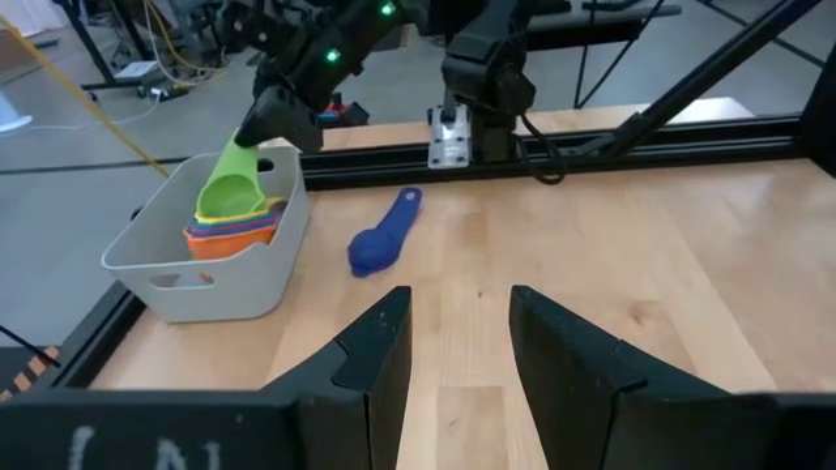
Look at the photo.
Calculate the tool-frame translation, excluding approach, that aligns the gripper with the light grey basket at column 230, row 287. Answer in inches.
left by 6.9, then down by 4.2
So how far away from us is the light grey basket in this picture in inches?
14.2
